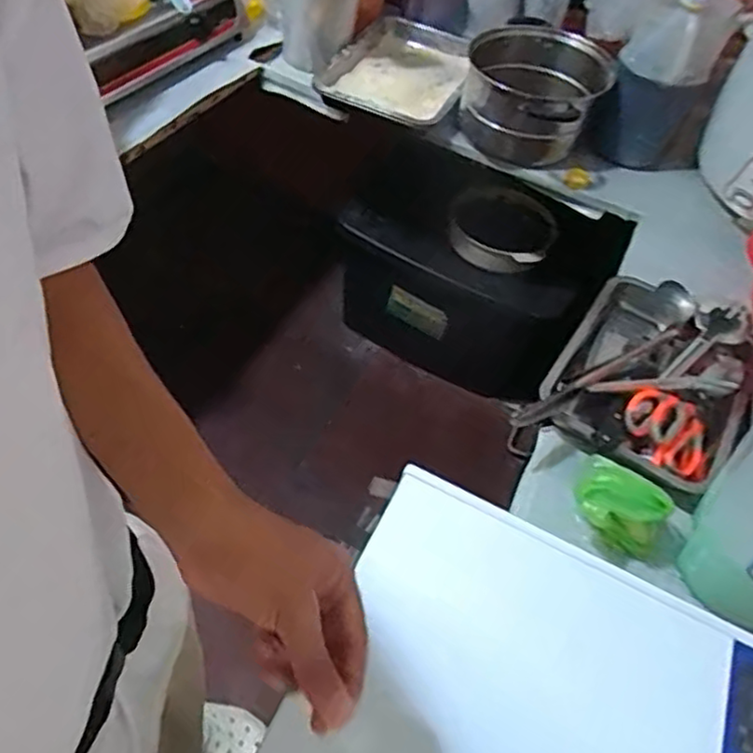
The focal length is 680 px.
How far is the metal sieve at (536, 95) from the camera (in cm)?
122.5
